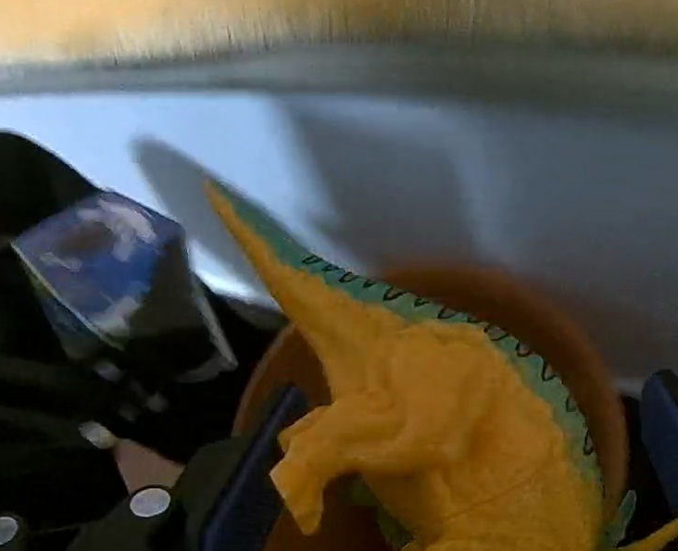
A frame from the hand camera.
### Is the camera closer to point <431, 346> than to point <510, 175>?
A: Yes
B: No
A

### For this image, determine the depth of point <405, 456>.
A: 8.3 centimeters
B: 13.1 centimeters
A

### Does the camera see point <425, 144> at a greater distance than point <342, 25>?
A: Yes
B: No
A

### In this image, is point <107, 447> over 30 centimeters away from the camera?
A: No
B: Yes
A

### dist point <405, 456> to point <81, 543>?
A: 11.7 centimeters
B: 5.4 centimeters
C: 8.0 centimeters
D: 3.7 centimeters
B

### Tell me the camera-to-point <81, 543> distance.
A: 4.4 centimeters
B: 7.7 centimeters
B

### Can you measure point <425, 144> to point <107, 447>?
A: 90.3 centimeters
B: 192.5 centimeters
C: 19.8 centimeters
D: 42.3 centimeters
C

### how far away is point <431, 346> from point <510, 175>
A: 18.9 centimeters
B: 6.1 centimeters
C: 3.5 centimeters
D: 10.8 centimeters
A

